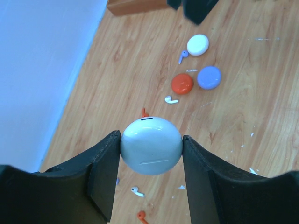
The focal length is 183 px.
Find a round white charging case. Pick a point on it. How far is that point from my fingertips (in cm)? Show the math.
Where the fingertips would meet: pixel (151, 136), depth ≈ 14.9 cm
Round white charging case: pixel (151, 145), depth ≈ 13.0 cm
Forward = object depth - fingertip depth = 13.0 - 14.9 = -1.9 cm
Right of the fingertips ≈ 0.0 cm
Down from the fingertips ≈ 0.4 cm
Distance = sqrt(forward^2 + right^2 + down^2) = sqrt((-1.9)^2 + 0.0^2 + 0.4^2) = 1.9 cm
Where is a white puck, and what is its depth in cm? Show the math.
Location: (197, 45)
Edge pixels: (186, 45), (208, 45)
Span in pixels = 208 - 186 = 22 px
Real span ≈ 4.8 cm
Depth = focal length * real span / span in pixels = 183 * 4.8 / 22 = 39.9 cm
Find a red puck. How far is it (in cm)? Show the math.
Location: (182, 83)
Edge pixels: (174, 92), (190, 76)
Span in pixels = sqrt((190 - 174)^2 + (92 - 76)^2) = 23 px
Real span ≈ 4.9 cm
Depth = focal length * real span / span in pixels = 183 * 4.9 / 23 = 39.0 cm
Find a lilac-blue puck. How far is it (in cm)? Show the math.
Location: (208, 77)
Edge pixels: (197, 77), (221, 77)
Span in pixels = 221 - 197 = 24 px
Real span ≈ 4.7 cm
Depth = focal length * real span / span in pixels = 183 * 4.7 / 24 = 35.8 cm
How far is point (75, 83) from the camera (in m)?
0.634
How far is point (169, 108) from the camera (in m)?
0.422
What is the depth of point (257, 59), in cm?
35.1
